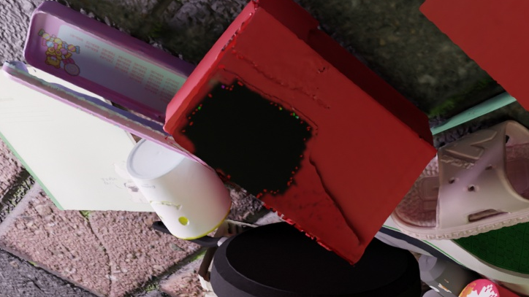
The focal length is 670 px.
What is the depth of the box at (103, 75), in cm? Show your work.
Edge pixels: (2, 70), (201, 160)
Physical span ≈ 21.5 cm
Span in the image = sqrt((201 - 2)^2 + (160 - 70)^2) = 218 px
Depth = focal length * physical span / span in the image = 670 * 21.5 / 218 = 66.1 cm
